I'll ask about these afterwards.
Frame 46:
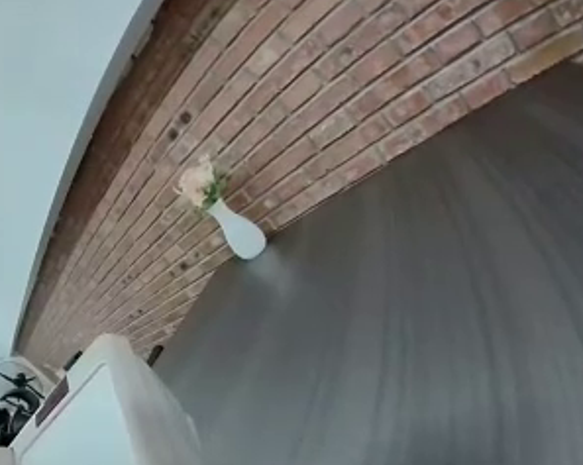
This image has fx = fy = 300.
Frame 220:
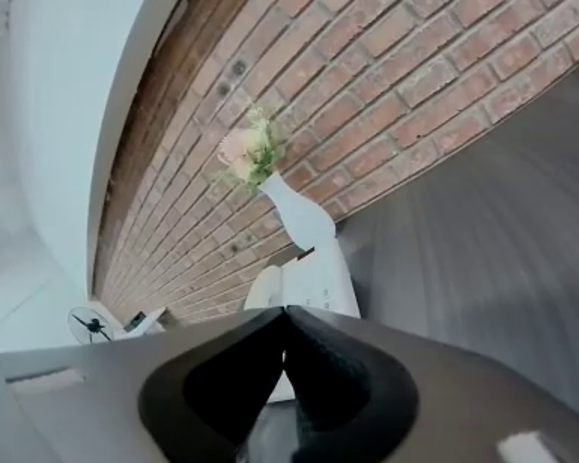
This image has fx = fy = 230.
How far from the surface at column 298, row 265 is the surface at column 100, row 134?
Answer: About 78.1 centimeters, straight-line.
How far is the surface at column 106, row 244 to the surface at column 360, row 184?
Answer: About 179.6 centimeters, straight-line.
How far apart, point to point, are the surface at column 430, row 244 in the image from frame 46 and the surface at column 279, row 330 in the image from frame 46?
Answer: Around 28.1 centimeters.
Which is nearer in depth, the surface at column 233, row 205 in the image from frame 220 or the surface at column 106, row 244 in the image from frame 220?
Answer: The nearer one is the surface at column 233, row 205 in the image from frame 220.
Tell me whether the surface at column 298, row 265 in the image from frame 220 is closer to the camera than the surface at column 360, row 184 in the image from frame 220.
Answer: yes
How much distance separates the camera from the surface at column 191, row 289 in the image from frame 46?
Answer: 131.1 centimeters, roughly.
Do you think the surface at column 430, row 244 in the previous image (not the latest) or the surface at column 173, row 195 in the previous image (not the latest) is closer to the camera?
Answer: The surface at column 430, row 244 in the previous image (not the latest) is the nearer one.
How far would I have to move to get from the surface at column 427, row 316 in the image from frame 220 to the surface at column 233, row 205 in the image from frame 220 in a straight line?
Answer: ~63.7 centimeters
